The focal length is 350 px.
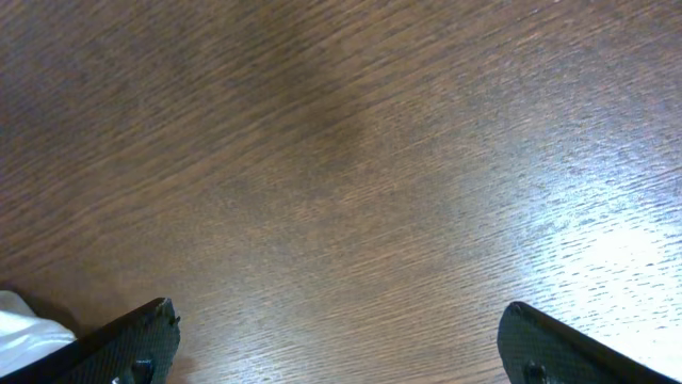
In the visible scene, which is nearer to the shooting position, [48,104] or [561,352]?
[561,352]

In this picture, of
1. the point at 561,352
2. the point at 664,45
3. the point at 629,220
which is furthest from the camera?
the point at 629,220

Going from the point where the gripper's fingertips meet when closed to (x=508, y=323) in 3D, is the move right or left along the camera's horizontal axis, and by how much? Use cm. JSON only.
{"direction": "right", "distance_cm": 4.5}

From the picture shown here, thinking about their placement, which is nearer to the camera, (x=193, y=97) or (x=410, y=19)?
(x=410, y=19)

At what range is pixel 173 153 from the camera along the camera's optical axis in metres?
0.166

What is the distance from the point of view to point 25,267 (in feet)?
0.666

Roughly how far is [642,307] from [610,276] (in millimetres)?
23

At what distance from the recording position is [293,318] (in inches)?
7.37

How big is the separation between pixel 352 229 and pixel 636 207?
0.399 feet

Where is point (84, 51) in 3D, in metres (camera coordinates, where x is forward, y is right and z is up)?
(0.156, -0.115, 0.063)

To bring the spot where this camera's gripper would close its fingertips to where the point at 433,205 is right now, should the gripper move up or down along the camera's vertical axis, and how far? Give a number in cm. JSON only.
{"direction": "up", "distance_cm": 2.8}

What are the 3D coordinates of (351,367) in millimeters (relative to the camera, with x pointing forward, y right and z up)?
(193, 7, -99)

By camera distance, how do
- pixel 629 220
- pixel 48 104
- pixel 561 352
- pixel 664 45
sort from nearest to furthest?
1. pixel 561 352
2. pixel 664 45
3. pixel 629 220
4. pixel 48 104

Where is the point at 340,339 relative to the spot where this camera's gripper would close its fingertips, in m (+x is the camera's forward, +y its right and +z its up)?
(0.093, 0.002, -0.046)

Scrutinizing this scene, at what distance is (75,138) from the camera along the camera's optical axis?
0.559 ft

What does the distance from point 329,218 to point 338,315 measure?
56mm

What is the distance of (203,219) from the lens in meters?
0.175

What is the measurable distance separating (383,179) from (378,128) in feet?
0.076

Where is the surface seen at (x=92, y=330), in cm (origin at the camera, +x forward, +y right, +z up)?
(21.2, -15.2, -8.6)

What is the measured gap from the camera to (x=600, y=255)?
6.02 inches

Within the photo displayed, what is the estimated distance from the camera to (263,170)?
162mm

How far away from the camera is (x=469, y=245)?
16.0cm

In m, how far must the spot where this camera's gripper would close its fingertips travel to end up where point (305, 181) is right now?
0.078

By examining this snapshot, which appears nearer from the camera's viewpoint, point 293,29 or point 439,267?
point 293,29

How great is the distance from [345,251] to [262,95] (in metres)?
0.082

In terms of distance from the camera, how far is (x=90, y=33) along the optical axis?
153 mm

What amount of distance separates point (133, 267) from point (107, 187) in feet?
0.155
